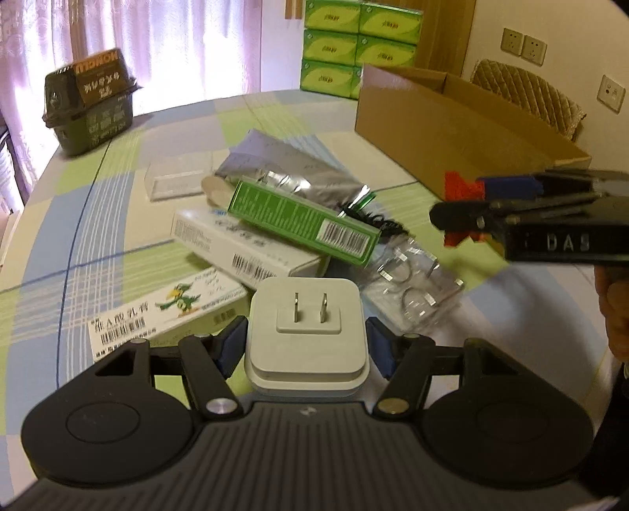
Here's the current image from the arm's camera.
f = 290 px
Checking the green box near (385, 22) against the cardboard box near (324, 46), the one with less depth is the green box.
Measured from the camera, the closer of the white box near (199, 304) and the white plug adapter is the white plug adapter.
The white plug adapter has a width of 54 mm.
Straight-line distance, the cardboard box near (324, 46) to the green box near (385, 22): 156 mm.
